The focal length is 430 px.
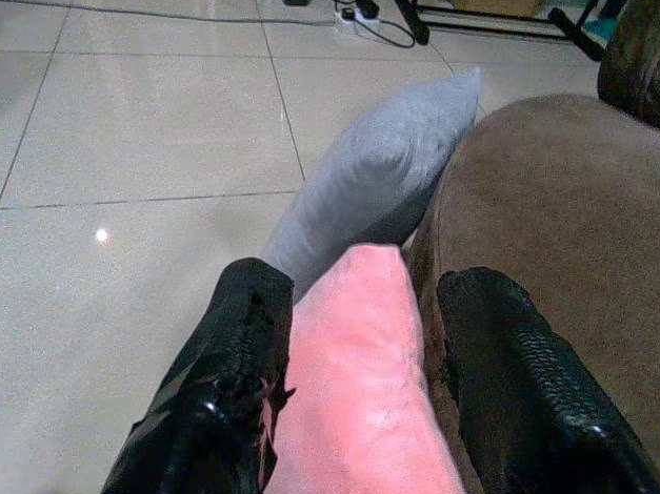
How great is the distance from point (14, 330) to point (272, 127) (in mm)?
652

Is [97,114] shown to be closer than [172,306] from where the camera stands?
No

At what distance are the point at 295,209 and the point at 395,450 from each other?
342mm

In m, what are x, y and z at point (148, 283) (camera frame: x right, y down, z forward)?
(-0.307, 0.062, 0.733)

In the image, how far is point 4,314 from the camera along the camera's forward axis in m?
0.67

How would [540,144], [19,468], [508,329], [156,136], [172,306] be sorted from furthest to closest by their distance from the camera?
[156,136]
[172,306]
[19,468]
[540,144]
[508,329]

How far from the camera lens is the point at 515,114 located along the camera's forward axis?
46.4cm

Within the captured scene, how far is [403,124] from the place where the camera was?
422mm

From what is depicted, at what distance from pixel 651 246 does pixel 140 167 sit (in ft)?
2.88

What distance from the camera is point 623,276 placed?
0.29 meters

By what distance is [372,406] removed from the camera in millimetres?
278

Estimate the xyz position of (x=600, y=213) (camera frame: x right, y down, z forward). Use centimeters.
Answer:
(21.0, -2.6, 32.9)

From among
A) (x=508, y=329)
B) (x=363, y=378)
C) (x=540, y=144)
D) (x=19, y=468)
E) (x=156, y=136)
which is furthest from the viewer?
(x=156, y=136)

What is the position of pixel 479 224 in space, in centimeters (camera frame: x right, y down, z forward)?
(12.1, -1.8, 34.4)

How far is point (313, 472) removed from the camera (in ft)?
0.86

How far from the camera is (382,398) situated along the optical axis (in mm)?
281

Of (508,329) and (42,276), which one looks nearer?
(508,329)

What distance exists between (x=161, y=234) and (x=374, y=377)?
0.62m

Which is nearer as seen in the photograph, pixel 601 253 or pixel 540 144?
pixel 601 253

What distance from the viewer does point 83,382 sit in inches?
24.55

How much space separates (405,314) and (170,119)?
0.87m

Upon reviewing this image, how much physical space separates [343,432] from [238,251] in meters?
0.56

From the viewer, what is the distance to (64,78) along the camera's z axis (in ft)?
3.48
